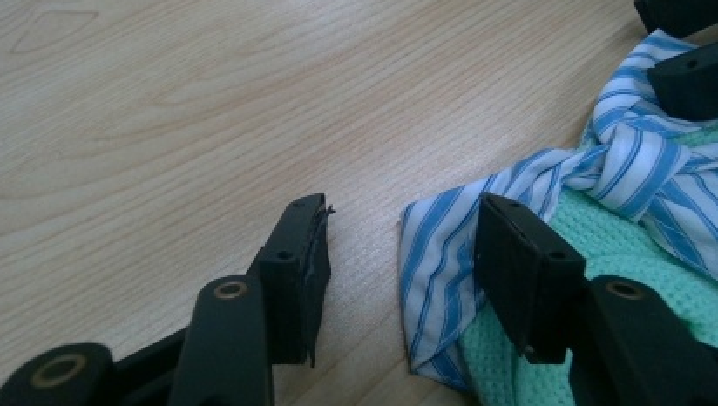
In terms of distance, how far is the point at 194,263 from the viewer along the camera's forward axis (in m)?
0.108

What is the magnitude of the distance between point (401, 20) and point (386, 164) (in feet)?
0.204

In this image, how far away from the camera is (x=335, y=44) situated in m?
0.139

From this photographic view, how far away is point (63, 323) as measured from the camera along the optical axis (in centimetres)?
10.2

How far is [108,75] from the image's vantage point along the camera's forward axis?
131mm

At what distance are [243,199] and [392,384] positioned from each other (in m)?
0.068

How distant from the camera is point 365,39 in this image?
0.140 m

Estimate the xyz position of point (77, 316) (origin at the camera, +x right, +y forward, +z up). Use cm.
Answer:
(-7.6, 10.2, -3.1)

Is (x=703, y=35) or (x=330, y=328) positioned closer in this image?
(x=330, y=328)

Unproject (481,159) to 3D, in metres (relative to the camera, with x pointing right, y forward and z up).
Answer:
(0.040, 0.123, 0.014)

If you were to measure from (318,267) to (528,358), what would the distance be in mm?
46

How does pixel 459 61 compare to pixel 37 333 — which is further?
pixel 459 61

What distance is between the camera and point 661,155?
10.0 cm

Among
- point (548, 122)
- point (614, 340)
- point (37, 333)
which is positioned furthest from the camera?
point (548, 122)

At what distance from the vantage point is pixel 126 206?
0.114 meters

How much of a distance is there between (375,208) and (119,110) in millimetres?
91

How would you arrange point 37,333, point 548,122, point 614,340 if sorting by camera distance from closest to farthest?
1. point 614,340
2. point 37,333
3. point 548,122

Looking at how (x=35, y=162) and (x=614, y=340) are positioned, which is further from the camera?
(x=35, y=162)

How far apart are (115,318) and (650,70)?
17.3cm

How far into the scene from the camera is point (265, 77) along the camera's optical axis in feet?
0.434

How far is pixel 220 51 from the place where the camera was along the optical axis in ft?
0.446

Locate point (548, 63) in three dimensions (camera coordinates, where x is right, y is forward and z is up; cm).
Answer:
(7.0, 13.8, 5.2)

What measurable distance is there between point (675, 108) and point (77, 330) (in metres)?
0.184
